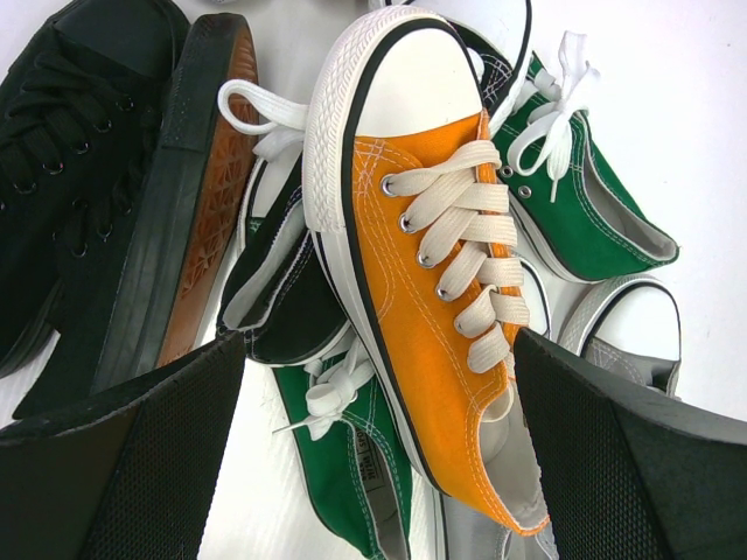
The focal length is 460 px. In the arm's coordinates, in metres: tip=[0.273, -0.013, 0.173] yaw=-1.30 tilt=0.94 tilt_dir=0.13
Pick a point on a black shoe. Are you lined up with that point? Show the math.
Black shoe: at (82, 90)
Going straight down, the gripper lands at: (345, 329)
Error right in the picture ≈ -0.134 m
Error up in the picture ≈ 0.123 m
Picture right, in the arm's axes = (cos(yaw), sin(yaw)) = (cos(-1.30), sin(-1.30)) = (0.267, -0.964)
Picture up, in the arm's axes = (-sin(yaw), cos(yaw)) = (0.964, 0.267)
Move = error right × picture right + error up × picture up = -0.134 × (0.267, -0.964) + 0.123 × (0.964, 0.267) = (0.083, 0.162) m
New position = tip + move = (0.273, -0.013) + (0.083, 0.162) = (0.356, 0.149) m
Length of the move = √(0.083² + 0.162²) = 0.182 m
Lined up (within 0.02 m)? 0.182 ≥ 0.02, so no
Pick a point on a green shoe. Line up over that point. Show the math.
Green shoe: at (585, 224)
Going straight down, the gripper lands at: (345, 329)
Error right in the picture ≈ 0.154 m
Error up in the picture ≈ 0.062 m
Picture right, in the arm's axes = (cos(yaw), sin(yaw)) = (cos(-1.30), sin(-1.30)) = (0.267, -0.964)
Picture up, in the arm's axes = (-sin(yaw), cos(yaw)) = (0.964, 0.267)
Move = error right × picture right + error up × picture up = 0.154 × (0.267, -0.964) + 0.062 × (0.964, 0.267) = (0.101, -0.132) m
New position = tip + move = (0.273, -0.013) + (0.101, -0.132) = (0.374, -0.145) m
Length of the move = √(0.101² + (-0.132)²) = 0.166 m
Already lined up (within 0.02 m)? 0.166 ≥ 0.02, so no
